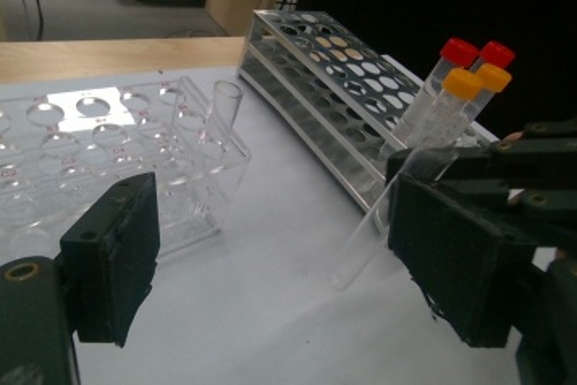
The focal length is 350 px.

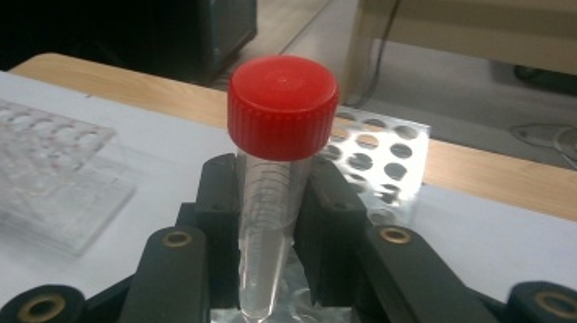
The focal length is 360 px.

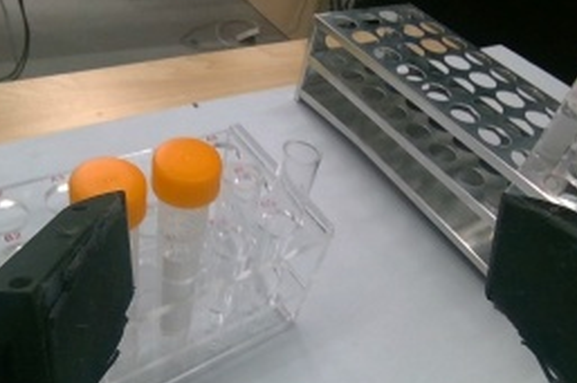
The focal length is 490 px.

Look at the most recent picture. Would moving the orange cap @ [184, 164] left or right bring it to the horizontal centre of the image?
right
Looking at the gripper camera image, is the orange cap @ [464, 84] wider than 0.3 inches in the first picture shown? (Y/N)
Y
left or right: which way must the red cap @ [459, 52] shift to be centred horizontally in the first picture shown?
left
